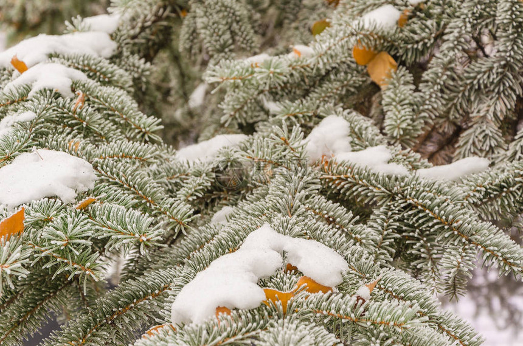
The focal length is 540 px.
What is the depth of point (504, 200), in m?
0.771
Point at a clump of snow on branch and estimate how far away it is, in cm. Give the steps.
Location: (249, 269)
Opposite edges: (173, 303), (328, 247)
Size in pixels = √((328 - 173)² + (303 - 247)²) = 165 px
True size ≈ 18.9 cm
Distance from the camera = focal length × true size / size in pixels = 540 × 18.9 / 165 = 61.9 cm
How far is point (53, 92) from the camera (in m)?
0.810
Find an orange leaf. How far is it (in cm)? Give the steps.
Location: (312, 285)
Opposite edges: (298, 281), (331, 290)
Size in pixels = √((331 - 298)² + (290 - 281)²) = 34 px
True size ≈ 3.9 cm
Distance from the camera = focal length × true size / size in pixels = 540 × 3.9 / 34 = 61.9 cm
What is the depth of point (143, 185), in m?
0.730
